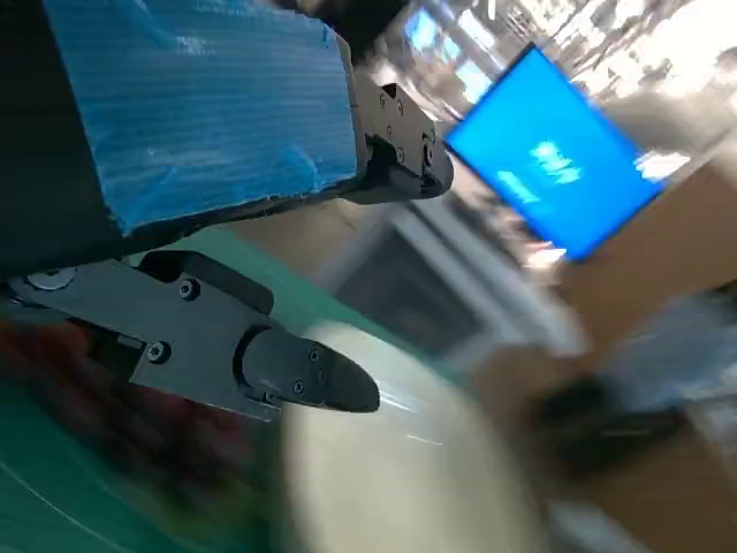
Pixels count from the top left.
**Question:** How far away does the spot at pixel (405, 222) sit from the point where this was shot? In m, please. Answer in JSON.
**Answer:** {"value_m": 1.460}

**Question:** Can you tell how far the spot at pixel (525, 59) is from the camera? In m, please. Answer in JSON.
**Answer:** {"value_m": 1.188}

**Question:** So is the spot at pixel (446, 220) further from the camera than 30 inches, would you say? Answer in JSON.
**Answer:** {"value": true}

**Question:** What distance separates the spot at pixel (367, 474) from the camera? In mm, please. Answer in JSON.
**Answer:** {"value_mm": 371}

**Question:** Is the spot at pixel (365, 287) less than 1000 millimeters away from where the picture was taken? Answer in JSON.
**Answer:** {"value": false}

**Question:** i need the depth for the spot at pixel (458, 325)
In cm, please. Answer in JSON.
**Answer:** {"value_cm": 174.8}

